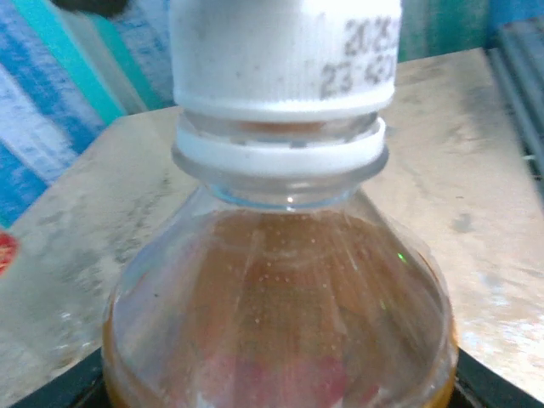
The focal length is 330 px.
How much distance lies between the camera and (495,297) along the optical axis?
0.230 metres

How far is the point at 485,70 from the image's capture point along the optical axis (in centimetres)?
42.6

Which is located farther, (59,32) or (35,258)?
(59,32)

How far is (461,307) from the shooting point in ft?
0.762

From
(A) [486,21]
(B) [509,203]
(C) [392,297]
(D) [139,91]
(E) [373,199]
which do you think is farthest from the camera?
(D) [139,91]

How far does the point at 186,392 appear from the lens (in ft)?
0.125

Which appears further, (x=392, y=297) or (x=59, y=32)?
(x=59, y=32)

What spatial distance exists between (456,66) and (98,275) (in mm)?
535

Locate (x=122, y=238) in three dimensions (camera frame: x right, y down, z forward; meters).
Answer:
(-0.190, 0.043, 0.417)

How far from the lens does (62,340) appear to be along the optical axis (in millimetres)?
328

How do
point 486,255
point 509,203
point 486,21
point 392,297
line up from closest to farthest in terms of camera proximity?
point 392,297 → point 486,255 → point 509,203 → point 486,21

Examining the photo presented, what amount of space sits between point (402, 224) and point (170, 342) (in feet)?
0.941

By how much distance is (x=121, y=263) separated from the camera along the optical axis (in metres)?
0.384

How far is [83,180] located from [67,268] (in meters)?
0.215

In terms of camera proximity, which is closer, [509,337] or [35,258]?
[509,337]

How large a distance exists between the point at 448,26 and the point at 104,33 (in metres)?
0.645

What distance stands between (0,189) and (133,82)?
0.352 metres

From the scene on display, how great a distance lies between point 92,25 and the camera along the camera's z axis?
661mm

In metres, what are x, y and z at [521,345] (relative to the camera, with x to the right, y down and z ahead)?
(0.155, 0.088, 0.206)

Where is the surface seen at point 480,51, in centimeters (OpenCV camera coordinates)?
(29.1, -21.5, 46.1)

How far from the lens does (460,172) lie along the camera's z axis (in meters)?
0.319

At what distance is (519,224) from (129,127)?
0.670 meters

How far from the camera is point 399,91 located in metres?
0.456
